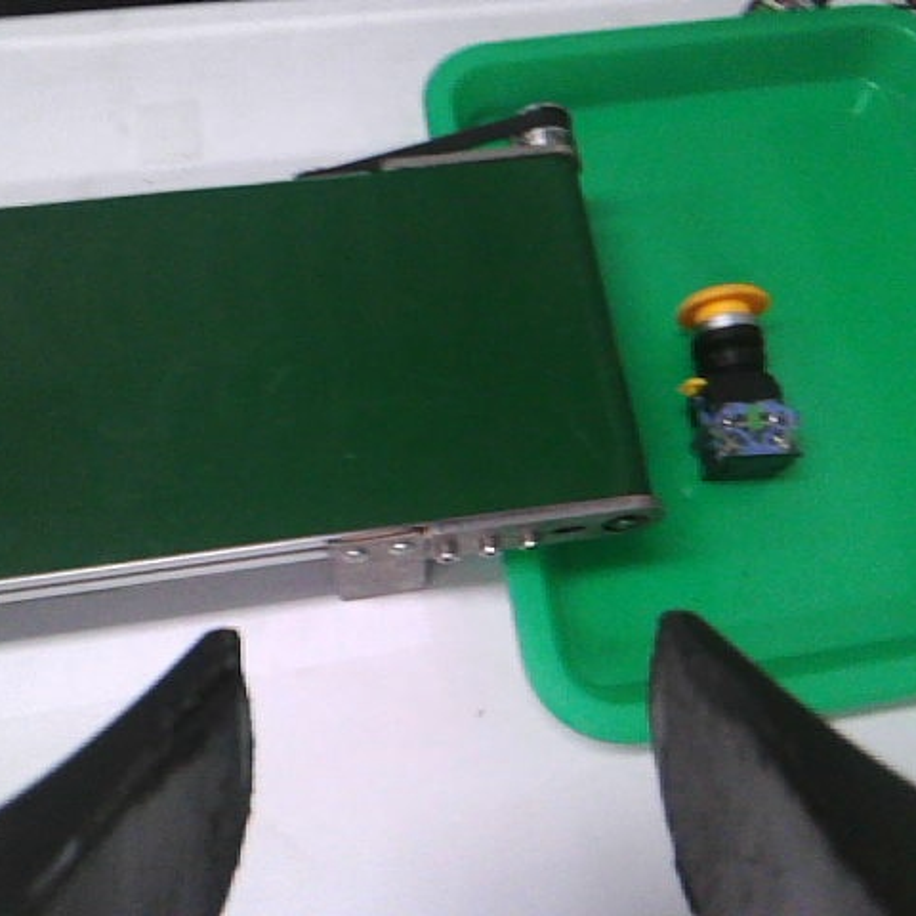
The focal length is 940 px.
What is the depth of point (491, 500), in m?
0.309
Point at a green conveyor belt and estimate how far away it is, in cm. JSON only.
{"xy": [203, 371], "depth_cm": 32.5}
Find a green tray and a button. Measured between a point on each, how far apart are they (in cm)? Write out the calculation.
Green tray: pixel (909, 594), depth ≈ 36.9 cm
Button: pixel (737, 382), depth ≈ 37.2 cm
Offset in the image plane ≈ 10.5 cm
Depth offset = 37.2 − 36.9 = 0.3 cm
Straight-line distance = √(offset in the image plane² + depth offset²) = √(10.5² + 0.3²) = 10.5 cm
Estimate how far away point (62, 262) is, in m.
0.341
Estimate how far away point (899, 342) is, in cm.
41.8
